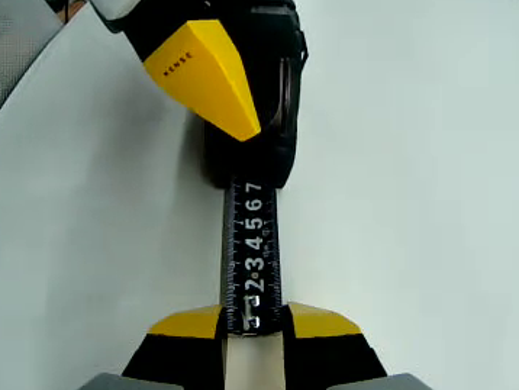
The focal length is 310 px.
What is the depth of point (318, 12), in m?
0.29
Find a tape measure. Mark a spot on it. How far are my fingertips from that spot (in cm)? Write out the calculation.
Where the fingertips would meet: at (255, 301), depth ≈ 12.5 cm
Tape measure: at (251, 215), depth ≈ 13.6 cm
Forward = object depth - fingertip depth = 13.6 - 12.5 = 1.1 cm
Right of the fingertips ≈ -0.2 cm
Down from the fingertips ≈ -3.7 cm
Straight-line distance = sqrt(forward^2 + right^2 + down^2) = sqrt(1.1^2 + (-0.2)^2 + (-3.7)^2) = 3.9 cm
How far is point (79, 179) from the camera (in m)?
0.17
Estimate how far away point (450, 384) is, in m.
0.09
